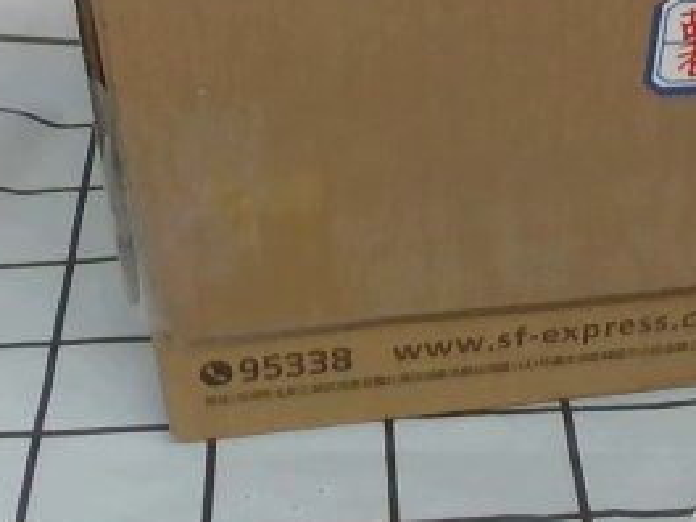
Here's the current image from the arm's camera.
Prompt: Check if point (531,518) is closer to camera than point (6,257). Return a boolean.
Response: True

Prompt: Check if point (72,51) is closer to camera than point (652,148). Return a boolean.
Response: False

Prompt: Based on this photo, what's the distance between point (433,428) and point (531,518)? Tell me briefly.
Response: 4.2 centimetres or so.

